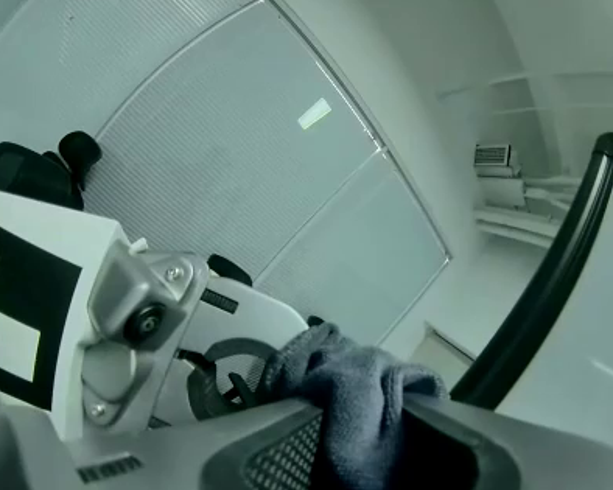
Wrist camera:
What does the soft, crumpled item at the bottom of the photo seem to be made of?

Fabric, perhaps terry cloth

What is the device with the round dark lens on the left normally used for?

Capturing images or video

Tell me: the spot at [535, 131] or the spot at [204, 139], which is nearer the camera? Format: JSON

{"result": "spot at [204, 139]"}

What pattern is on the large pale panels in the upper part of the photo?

Fine parallel lines

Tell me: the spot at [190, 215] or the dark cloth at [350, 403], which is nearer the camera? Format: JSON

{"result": "dark cloth at [350, 403]"}

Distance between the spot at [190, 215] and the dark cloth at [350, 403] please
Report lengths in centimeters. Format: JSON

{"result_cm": 130.7}

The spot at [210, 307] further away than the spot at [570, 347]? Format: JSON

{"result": false}

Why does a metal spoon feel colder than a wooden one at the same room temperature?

Metal conducts heat away from your hand faster than wood does.

